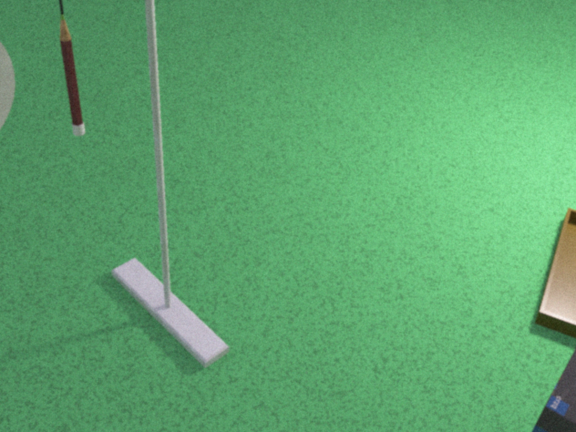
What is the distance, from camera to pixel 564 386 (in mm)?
507

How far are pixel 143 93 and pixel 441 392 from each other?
23.76 inches

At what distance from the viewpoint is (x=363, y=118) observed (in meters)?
1.094

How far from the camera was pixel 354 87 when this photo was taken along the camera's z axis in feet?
3.777

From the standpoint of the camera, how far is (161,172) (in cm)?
67.9

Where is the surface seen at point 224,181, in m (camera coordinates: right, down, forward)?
(-0.079, -0.043, 0.972)

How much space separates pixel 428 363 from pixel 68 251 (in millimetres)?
410

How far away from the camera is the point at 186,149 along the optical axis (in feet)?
3.332

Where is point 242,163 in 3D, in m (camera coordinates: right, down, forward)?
(-0.058, -0.068, 1.001)

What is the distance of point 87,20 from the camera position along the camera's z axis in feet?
4.070

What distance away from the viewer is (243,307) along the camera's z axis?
82.3 centimetres

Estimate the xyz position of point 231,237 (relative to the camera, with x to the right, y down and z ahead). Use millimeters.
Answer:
(-65, 25, 900)

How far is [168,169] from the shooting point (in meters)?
0.982

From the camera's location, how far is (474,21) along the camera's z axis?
1.329m
